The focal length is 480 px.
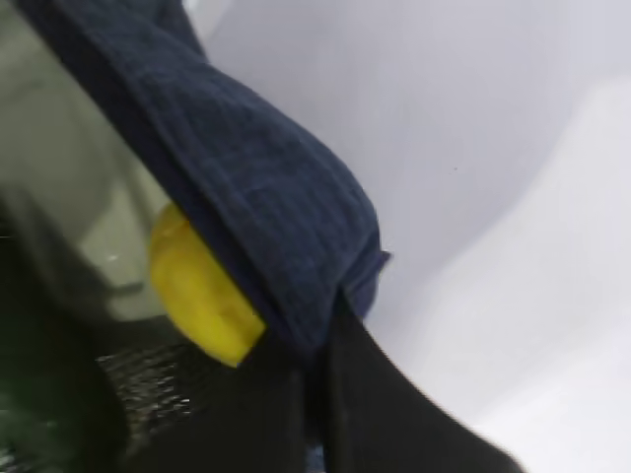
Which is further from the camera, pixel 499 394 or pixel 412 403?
pixel 499 394

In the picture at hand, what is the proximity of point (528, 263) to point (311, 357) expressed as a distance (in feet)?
0.561

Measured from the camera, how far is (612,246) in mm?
215

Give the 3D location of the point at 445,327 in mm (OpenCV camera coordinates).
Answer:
(64, 55, 244)

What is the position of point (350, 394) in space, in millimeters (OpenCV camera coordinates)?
(5, 27, 74)

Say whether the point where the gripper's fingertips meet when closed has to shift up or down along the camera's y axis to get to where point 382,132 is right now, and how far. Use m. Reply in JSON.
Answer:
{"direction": "up", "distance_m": 0.068}

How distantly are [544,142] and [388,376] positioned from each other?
6.94 inches

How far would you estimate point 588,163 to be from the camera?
0.214 metres

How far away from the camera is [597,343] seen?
222mm

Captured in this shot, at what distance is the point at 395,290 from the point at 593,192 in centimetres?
10.0

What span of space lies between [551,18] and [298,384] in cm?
20.4

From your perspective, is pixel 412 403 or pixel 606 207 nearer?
pixel 412 403

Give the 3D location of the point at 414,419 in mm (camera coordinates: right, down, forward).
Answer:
(13, 28, 67)

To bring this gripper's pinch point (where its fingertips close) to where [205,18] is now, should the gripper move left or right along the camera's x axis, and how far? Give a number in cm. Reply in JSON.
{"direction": "left", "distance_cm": 6.0}

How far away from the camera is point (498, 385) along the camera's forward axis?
0.238m

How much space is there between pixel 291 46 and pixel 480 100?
0.324 ft

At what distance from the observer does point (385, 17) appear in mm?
234

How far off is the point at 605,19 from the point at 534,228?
93mm

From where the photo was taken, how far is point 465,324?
0.788ft

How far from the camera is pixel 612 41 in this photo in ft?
0.673

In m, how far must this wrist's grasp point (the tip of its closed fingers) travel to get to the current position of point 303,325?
0.026

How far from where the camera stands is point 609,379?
222 millimetres

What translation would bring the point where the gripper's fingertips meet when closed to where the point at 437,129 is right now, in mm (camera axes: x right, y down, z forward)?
(58, -68, 111)

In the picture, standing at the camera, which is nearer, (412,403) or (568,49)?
(412,403)

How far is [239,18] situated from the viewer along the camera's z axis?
258mm
